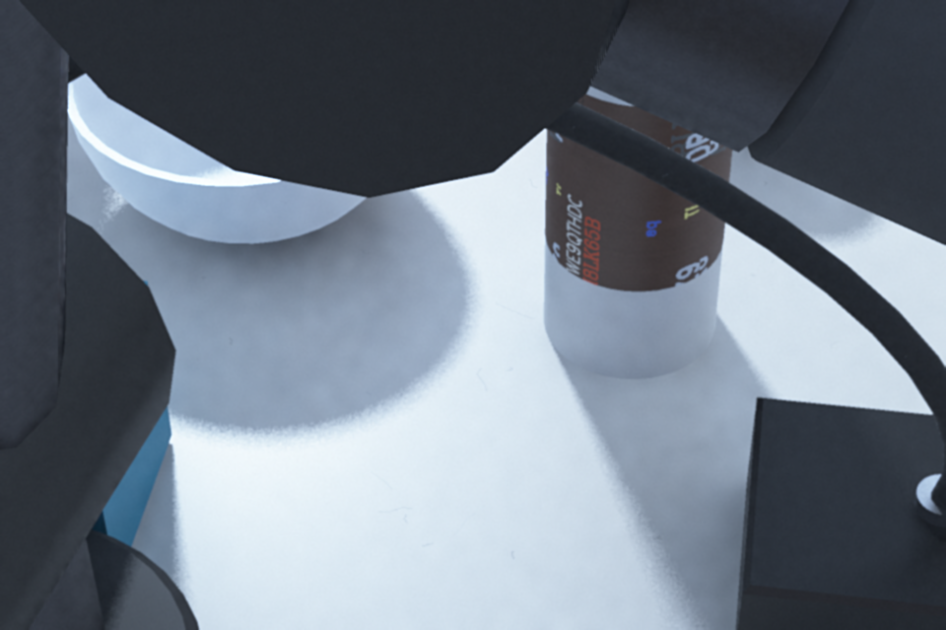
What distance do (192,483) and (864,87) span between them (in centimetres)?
41.6

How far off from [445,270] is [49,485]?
28.2 centimetres

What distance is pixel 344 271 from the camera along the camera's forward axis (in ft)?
2.40

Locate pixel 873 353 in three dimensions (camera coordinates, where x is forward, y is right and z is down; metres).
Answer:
(0.697, 0.137, 0.013)

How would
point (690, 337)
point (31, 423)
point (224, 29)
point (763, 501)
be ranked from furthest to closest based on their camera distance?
point (690, 337), point (763, 501), point (31, 423), point (224, 29)

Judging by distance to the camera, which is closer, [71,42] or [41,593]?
[71,42]

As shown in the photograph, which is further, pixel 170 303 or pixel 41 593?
pixel 170 303

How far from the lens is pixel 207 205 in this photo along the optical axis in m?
0.69

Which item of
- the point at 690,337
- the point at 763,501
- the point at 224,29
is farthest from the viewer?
the point at 690,337

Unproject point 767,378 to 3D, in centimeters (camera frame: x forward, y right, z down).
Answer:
(68.9, 10.0, 2.2)

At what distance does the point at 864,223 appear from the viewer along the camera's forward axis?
2.453ft

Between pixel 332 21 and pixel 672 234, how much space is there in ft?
1.26

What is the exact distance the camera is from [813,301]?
28.23 inches

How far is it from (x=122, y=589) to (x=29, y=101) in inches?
8.71

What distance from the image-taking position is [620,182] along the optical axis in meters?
0.63

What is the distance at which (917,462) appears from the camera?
604 mm

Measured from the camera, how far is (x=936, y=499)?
1.913ft

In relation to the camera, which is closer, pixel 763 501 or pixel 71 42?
pixel 71 42

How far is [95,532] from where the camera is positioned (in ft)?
1.97

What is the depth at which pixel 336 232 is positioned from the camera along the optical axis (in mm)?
747

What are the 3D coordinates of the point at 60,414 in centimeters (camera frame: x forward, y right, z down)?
(47.3, -9.6, 2.3)

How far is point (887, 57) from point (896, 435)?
0.35 m

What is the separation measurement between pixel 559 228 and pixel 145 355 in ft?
0.64
